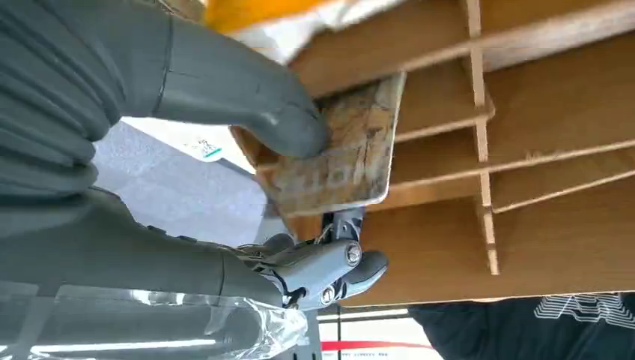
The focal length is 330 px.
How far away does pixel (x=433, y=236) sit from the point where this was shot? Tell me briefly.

From where the picture was taken, pixel (x=433, y=236) is about 0.226 meters away.

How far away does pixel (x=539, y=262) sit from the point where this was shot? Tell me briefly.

From where the picture was taken, pixel (x=539, y=262) is about 0.192 meters away.

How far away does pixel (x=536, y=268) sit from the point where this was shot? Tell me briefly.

From where the picture was taken, pixel (x=536, y=268) is about 0.191 meters away.

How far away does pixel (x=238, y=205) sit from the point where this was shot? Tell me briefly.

From where the picture was taken, pixel (x=238, y=205) is about 2.337 meters away.

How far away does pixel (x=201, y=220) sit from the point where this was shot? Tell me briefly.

From where the picture was taken, pixel (x=201, y=220) is about 2.604 meters away.

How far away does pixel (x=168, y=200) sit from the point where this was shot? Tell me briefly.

From where the picture was taken, pixel (x=168, y=200) is about 2.248 meters away.

